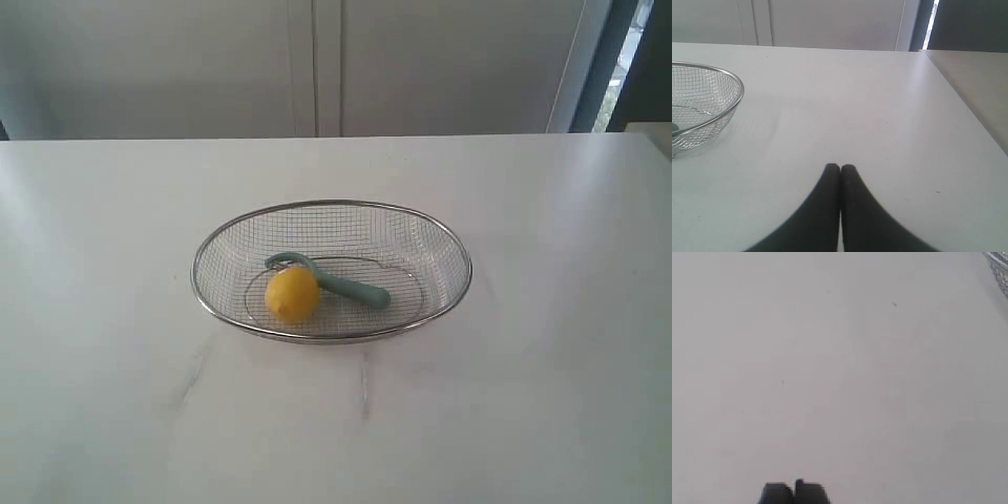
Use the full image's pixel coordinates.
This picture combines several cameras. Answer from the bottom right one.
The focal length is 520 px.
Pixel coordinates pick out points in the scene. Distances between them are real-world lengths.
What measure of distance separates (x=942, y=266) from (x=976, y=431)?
19.9 cm

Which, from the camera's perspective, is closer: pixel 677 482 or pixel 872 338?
pixel 677 482

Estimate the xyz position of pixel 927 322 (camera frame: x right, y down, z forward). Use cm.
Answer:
(6.5, -4.2, 40.2)

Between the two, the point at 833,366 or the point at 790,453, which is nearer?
the point at 790,453

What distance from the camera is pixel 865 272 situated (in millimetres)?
461

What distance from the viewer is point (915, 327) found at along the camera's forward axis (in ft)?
1.30

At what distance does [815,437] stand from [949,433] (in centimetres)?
7.8

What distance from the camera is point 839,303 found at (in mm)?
422

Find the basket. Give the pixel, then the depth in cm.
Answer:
(1001,261), 34.1 cm

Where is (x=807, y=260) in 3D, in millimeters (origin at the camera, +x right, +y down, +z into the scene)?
(-30, -107, 477)

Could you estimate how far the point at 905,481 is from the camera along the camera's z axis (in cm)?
28.9

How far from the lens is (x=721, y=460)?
11.65 inches

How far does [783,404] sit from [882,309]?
0.426ft

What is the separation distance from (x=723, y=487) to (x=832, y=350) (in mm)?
137

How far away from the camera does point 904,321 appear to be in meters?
0.40

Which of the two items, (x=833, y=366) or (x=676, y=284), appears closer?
(x=833, y=366)

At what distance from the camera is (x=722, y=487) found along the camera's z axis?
0.28 metres

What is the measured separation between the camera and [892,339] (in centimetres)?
38.6
